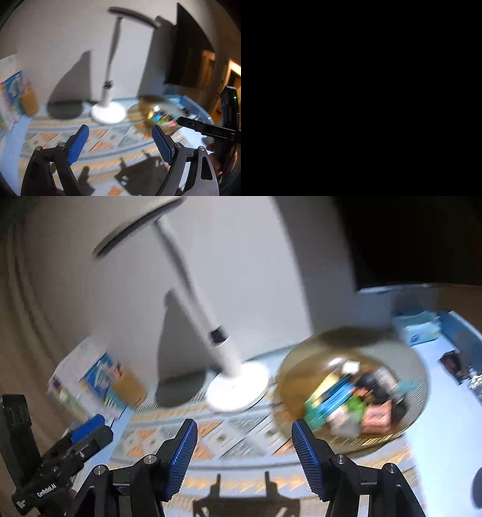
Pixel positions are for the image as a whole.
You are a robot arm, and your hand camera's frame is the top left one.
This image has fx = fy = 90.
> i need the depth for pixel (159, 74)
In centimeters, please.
53.3 centimeters
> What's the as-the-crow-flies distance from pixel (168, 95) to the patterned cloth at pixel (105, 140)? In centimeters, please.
53.5 centimeters
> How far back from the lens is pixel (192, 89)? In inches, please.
31.6 inches
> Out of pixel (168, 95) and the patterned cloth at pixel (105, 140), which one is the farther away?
pixel (168, 95)
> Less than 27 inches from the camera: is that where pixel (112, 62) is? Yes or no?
yes
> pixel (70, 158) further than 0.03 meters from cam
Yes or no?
yes
